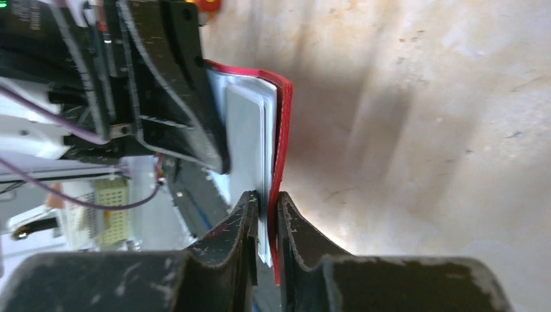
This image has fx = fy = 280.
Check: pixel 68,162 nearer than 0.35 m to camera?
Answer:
Nope.
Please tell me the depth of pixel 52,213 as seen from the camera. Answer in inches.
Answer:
45.6 in.
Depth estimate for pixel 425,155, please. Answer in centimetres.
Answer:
13.6 cm.
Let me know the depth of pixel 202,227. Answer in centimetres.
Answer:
36.7 cm.
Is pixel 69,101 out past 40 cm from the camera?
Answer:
Nope.
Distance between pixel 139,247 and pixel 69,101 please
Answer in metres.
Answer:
0.596 m.
